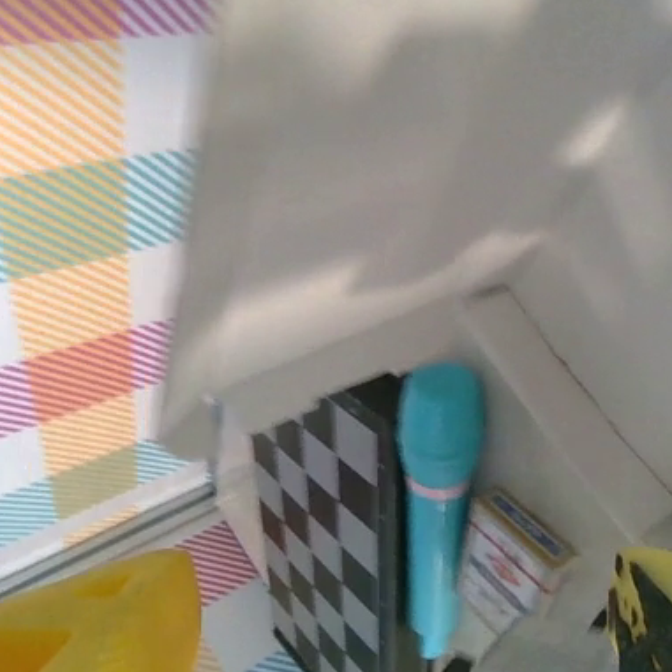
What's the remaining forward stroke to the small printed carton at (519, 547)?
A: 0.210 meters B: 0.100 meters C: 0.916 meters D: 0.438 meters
A
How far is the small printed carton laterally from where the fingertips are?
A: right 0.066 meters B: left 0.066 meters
A
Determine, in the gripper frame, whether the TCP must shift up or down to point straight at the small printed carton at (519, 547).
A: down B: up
A
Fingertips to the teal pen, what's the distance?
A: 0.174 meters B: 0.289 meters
B
